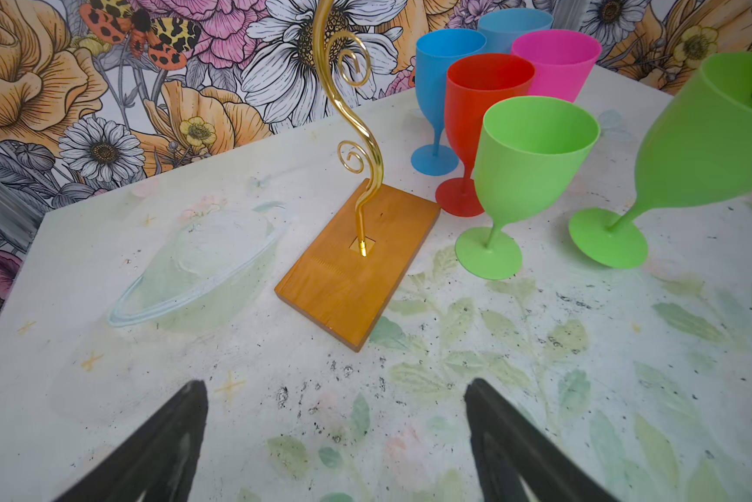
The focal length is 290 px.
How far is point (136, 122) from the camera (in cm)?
52.7
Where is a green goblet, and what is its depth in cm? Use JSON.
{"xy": [540, 135], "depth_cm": 27.5}
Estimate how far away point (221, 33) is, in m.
0.485
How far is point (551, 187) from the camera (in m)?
0.241
